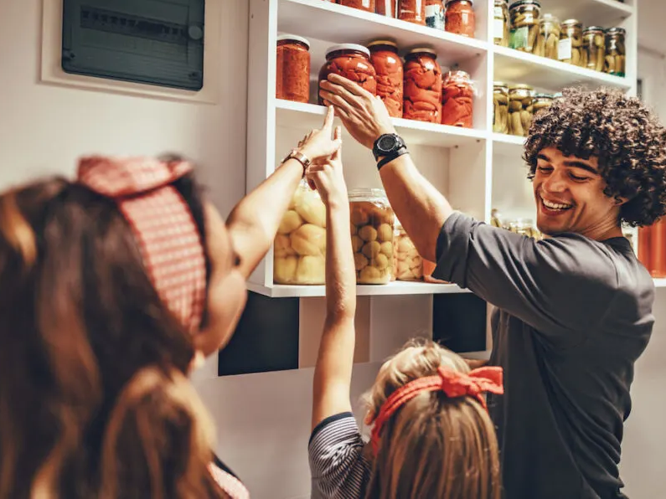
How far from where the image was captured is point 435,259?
997mm

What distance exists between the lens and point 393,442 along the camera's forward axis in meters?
0.67

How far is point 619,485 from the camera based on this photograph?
1066 mm

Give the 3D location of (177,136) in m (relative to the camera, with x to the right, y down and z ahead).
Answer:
(-0.33, -0.24, 1.10)

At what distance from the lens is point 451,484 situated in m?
0.64

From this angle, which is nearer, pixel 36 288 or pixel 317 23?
pixel 36 288

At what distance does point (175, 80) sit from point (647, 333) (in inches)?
42.0

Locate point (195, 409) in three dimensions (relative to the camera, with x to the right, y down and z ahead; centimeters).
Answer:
(-12, 14, 47)

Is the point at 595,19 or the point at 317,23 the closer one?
the point at 317,23

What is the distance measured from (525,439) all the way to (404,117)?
2.36 feet

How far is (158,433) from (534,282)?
717 mm

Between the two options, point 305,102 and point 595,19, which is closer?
point 305,102

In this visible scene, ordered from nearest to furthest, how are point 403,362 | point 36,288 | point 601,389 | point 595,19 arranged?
point 36,288 < point 403,362 < point 601,389 < point 595,19

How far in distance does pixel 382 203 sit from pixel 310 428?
22.6 inches

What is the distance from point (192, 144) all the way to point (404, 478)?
785mm

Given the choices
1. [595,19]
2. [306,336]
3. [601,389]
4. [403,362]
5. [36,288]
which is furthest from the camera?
[595,19]

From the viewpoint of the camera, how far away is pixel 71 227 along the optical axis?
430mm

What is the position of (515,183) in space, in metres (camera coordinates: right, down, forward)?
(0.54, -0.19, 1.56)

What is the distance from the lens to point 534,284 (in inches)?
37.2

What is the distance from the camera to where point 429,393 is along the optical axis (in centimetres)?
67

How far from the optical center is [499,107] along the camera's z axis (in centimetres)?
131

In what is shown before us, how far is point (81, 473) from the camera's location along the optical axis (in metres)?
0.44

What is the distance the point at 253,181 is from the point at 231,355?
391 mm
